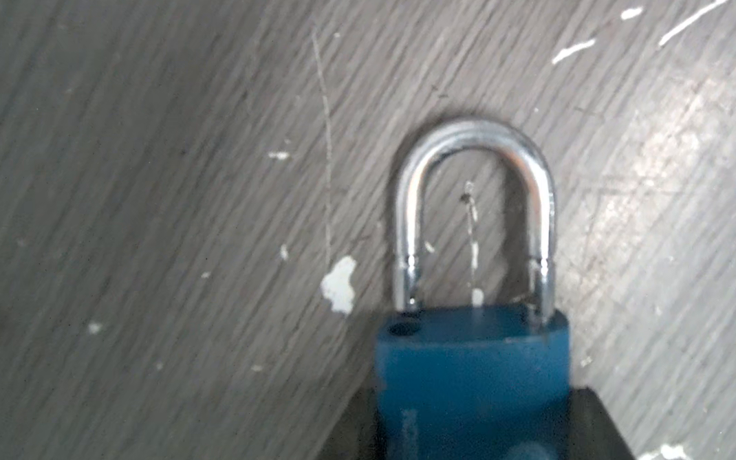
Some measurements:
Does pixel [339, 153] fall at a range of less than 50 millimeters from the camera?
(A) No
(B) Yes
A
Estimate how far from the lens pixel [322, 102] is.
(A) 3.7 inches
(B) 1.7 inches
A
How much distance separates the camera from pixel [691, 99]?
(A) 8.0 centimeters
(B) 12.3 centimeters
A
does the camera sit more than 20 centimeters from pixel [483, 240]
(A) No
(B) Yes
A
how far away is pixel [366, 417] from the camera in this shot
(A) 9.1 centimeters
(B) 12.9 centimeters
A
